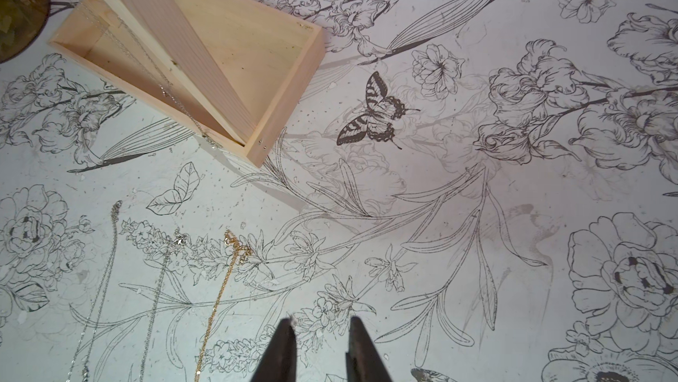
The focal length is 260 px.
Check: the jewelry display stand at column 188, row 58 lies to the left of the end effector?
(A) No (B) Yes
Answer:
B
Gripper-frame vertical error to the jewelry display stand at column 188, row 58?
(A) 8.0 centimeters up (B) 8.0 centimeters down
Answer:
A
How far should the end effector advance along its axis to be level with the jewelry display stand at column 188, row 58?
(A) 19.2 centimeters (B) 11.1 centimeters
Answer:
B
